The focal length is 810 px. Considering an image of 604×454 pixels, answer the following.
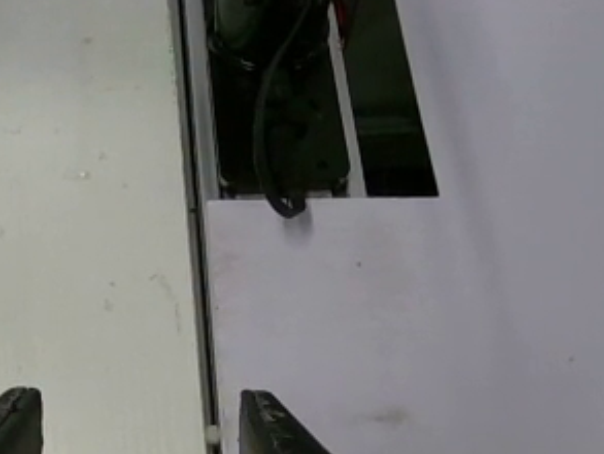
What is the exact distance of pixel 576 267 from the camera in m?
0.448

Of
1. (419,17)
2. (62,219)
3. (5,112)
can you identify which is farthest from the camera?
(419,17)

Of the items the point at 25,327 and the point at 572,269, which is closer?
the point at 25,327

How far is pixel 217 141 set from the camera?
0.451 m

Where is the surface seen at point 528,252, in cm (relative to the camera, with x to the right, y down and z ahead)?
(11.6, 1.5, 44.8)

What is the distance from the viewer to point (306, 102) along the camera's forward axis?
0.466m

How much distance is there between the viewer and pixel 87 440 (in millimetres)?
364

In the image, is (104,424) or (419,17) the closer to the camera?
(104,424)

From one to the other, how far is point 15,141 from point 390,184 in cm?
20.7

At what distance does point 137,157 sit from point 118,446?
0.528ft

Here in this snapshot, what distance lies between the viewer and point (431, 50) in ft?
1.664

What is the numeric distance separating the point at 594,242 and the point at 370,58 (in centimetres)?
16.2

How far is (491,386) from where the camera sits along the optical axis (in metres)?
0.406

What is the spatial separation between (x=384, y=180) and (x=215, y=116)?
0.099 meters

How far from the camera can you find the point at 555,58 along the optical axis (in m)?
0.517

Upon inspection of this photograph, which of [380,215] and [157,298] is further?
[380,215]

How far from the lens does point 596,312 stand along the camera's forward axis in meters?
0.437

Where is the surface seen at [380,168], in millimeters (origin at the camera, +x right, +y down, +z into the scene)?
(41, -31, 463)

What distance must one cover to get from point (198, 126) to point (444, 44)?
0.157m

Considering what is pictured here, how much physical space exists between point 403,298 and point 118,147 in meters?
0.173

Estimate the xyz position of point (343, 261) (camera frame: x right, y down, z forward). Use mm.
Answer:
(20, 18, 428)

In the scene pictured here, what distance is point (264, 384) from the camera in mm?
388

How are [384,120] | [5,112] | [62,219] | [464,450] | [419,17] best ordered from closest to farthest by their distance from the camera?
1. [464,450]
2. [62,219]
3. [5,112]
4. [384,120]
5. [419,17]
